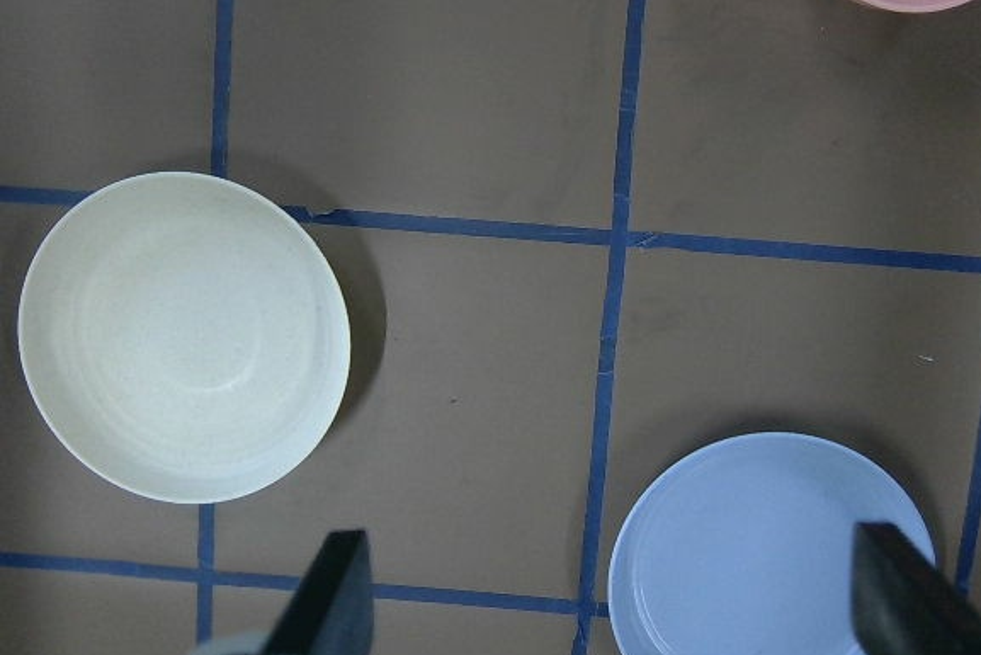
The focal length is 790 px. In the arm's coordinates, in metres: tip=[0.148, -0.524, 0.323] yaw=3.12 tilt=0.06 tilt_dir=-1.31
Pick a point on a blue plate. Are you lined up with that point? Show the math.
Blue plate: at (776, 552)
Going straight down, the gripper lands at: (578, 325)
Error right in the picture ≈ 0.122 m
Error up in the picture ≈ -0.146 m
Picture right, in the arm's axes = (cos(yaw), sin(yaw)) = (cos(3.12), sin(3.12)) = (-1.000, 0.022)
Picture up, in the arm's axes = (-sin(yaw), cos(yaw)) = (-0.022, -1.000)
Move = error right × picture right + error up × picture up = 0.122 × (-1.000, 0.022) + (-0.146) × (-0.022, -1.000) = (-0.119, 0.149) m
Goal = tip + move = (0.148, -0.524) + (-0.119, 0.149) = (0.029, -0.375) m
Length of the move = √((-0.119)² + 0.149²) = 0.191 m
Lined up (within 0.02 m)? 0.191 ≥ 0.02, so no
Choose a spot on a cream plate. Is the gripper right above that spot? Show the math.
Cream plate: at (186, 336)
Going straight down, the gripper lands at: (578, 325)
Error right in the picture ≈ -0.244 m
Error up in the picture ≈ -0.002 m
Picture right, in the arm's axes = (cos(yaw), sin(yaw)) = (cos(3.12), sin(3.12)) = (-1.000, 0.022)
Picture up, in the arm's axes = (-sin(yaw), cos(yaw)) = (-0.022, -1.000)
Move = error right × picture right + error up × picture up = -0.244 × (-1.000, 0.022) + (-0.002) × (-0.022, -1.000) = (0.244, -0.003) m
Goal = tip + move = (0.148, -0.524) + (0.244, -0.003) = (0.392, -0.527) m
Length of the move = √(0.244² + (-0.003)²) = 0.244 m
Lined up (within 0.02 m)? 0.244 ≥ 0.02, so no
